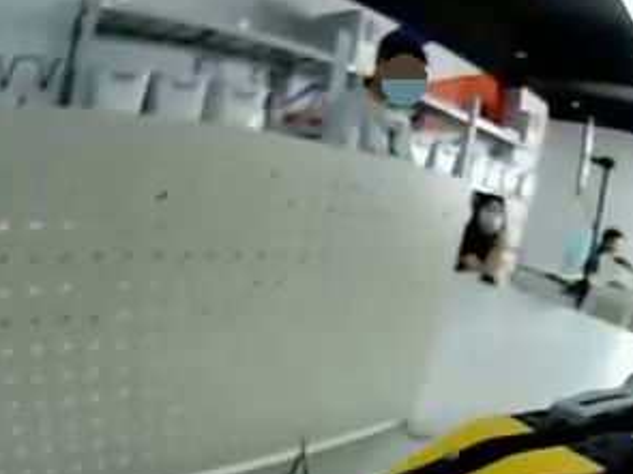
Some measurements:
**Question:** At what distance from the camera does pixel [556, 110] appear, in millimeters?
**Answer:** 4827 millimeters

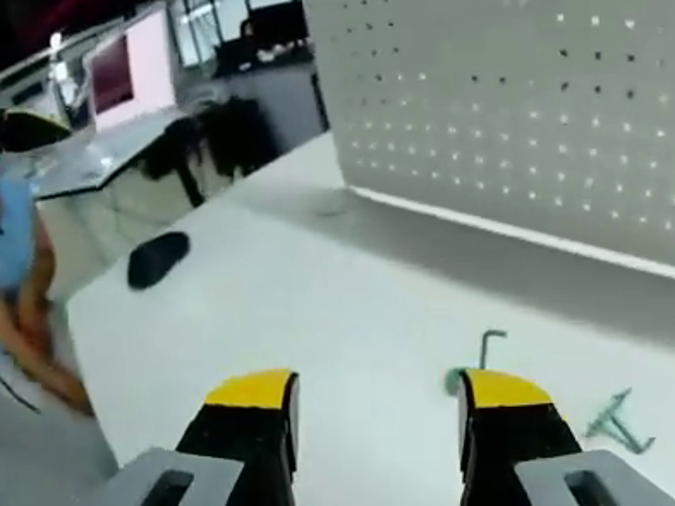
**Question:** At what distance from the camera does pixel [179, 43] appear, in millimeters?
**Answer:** 5451 millimeters

